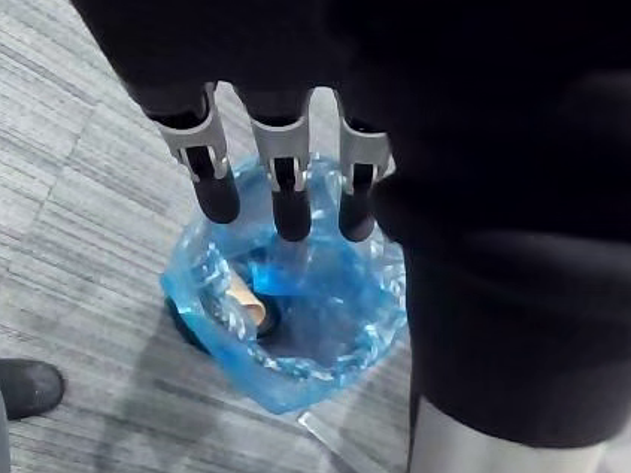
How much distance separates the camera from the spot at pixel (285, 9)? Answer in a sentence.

The camera sees the spot at pixel (285, 9) at a depth of 0.068 m.

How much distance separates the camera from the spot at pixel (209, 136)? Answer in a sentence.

The camera sees the spot at pixel (209, 136) at a depth of 0.147 m.

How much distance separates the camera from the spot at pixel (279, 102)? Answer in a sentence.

The camera sees the spot at pixel (279, 102) at a depth of 0.107 m.

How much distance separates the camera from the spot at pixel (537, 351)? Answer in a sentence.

The camera sees the spot at pixel (537, 351) at a depth of 0.055 m.

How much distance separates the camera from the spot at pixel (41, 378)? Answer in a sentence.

The camera sees the spot at pixel (41, 378) at a depth of 0.504 m.

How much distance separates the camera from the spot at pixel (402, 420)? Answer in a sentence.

The camera sees the spot at pixel (402, 420) at a depth of 0.684 m.

